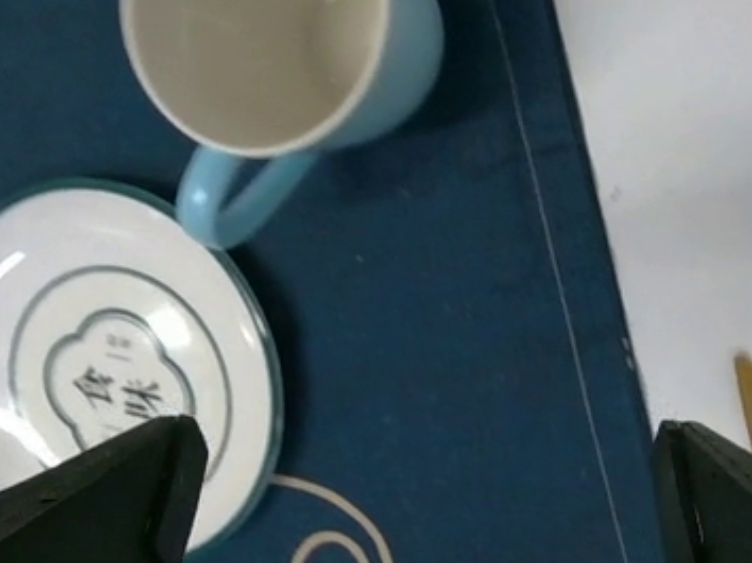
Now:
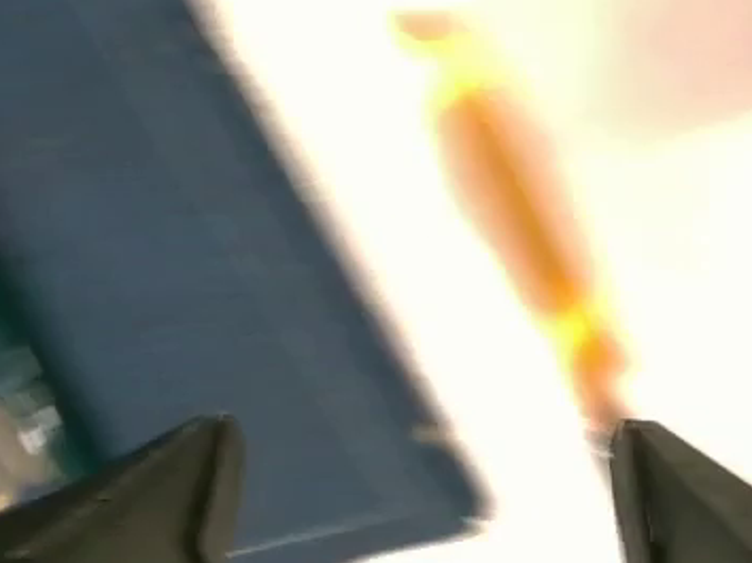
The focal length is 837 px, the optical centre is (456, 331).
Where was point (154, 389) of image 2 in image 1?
[510, 543]
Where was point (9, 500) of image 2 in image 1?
out of view
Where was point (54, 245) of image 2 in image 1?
[484, 438]
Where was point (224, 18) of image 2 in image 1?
[641, 338]
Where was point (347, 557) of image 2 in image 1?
out of view
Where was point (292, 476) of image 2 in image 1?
out of view
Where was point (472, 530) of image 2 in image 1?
out of view
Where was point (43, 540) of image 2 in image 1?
on the gripper
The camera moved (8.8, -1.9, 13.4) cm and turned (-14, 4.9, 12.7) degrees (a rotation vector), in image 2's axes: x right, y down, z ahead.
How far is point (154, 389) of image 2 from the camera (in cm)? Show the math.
Same point in image 1: (510, 543)
Lens distortion: small
With the camera's turn undone = (510, 543) rotated by (14, -4.9, -12.7) degrees = (460, 327)
Disparity in x = 460 - 154 = 306 px
Pixels from centre = 460 - 456 = 4 px
Depth = (focal length * move right - pixels from centre * move ahead) / disparity = (837 * 8.8 - 4 * 13.4) / 306 = (7365.6 - 53.6) / 306 = 7312 / 306 = 23.9 cm
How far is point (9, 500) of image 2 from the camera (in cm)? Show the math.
Same point in image 1: out of view, so can't triangulate
Depth ≈ 26.0 cm
